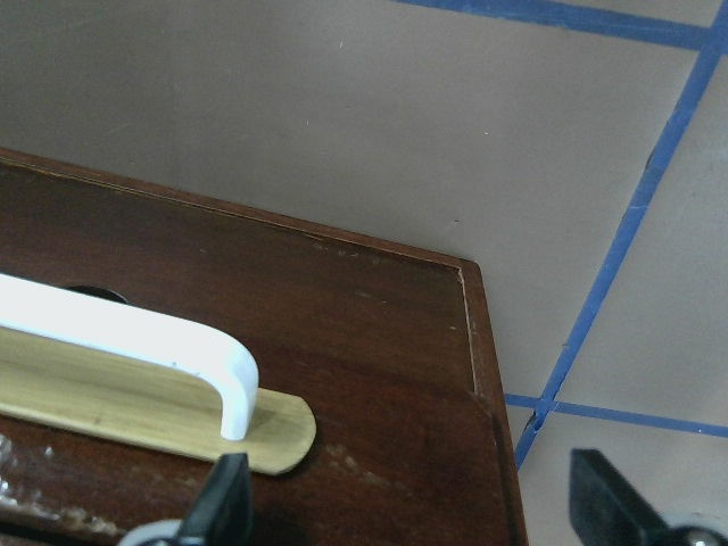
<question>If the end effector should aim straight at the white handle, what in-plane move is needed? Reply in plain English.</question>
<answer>The in-plane displacement between the gripper axis and the white handle amounts to 2 inches to the left and 2 inches up.</answer>
